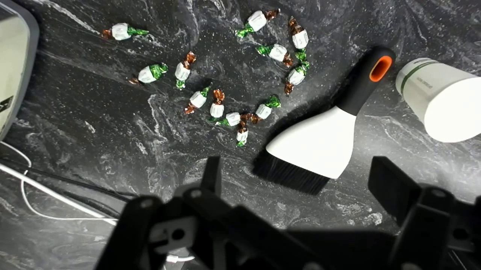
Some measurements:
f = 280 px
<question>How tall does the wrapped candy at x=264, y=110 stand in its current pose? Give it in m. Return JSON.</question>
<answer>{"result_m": 0.015}</answer>
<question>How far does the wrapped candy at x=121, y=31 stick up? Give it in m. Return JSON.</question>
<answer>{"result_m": 0.015}</answer>
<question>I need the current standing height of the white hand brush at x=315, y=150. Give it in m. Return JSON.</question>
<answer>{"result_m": 0.033}</answer>
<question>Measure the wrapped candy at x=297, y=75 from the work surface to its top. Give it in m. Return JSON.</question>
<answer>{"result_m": 0.015}</answer>
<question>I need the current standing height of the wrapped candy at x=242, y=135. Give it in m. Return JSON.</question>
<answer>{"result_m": 0.019}</answer>
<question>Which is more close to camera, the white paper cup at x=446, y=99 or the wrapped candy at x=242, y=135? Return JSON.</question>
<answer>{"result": "white paper cup"}</answer>
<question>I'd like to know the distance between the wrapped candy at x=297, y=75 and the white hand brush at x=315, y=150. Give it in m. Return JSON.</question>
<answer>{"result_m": 0.133}</answer>
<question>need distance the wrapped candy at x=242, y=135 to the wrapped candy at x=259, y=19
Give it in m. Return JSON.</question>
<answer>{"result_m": 0.182}</answer>
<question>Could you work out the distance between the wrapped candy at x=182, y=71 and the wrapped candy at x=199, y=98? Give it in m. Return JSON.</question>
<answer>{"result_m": 0.049}</answer>
